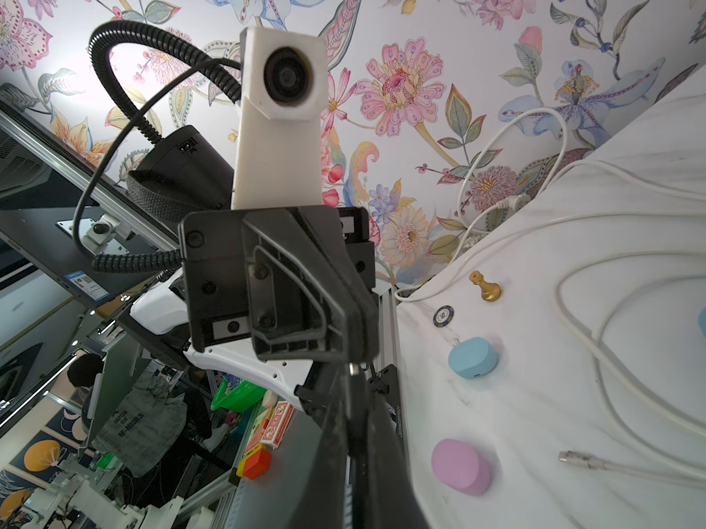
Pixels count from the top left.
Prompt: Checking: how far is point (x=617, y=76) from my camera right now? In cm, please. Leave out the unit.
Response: 50.1

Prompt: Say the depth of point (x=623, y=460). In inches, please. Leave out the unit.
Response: 9.6

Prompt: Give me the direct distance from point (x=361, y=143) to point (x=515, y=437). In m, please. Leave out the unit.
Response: 0.492

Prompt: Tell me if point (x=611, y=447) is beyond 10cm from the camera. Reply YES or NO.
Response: YES

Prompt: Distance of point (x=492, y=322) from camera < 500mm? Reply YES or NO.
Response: YES

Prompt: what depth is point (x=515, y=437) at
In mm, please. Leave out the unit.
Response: 314

